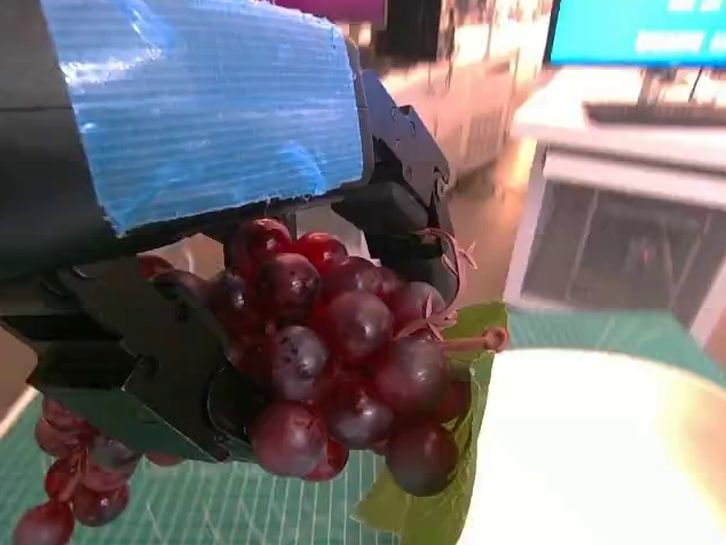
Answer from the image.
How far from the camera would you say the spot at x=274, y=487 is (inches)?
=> about 11.4 in
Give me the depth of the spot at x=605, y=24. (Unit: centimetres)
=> about 101.6 cm
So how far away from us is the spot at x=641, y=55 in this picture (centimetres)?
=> about 102.3 cm
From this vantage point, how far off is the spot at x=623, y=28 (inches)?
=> about 39.7 in
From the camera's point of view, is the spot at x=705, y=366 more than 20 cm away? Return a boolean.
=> true
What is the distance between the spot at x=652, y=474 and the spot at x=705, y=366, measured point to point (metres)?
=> about 0.157 m
